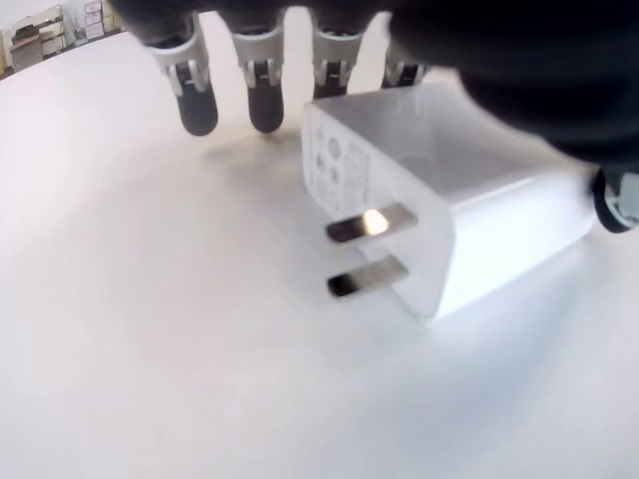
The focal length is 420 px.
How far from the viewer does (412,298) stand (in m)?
0.102

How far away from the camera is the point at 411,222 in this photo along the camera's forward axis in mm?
92

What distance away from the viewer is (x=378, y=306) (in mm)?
104

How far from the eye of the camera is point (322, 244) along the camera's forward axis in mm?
121

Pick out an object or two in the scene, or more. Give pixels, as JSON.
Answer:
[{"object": "white charger", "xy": [439, 219]}]

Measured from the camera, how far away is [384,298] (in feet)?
0.346

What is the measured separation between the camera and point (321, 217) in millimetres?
130

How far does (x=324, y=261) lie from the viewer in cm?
11.6
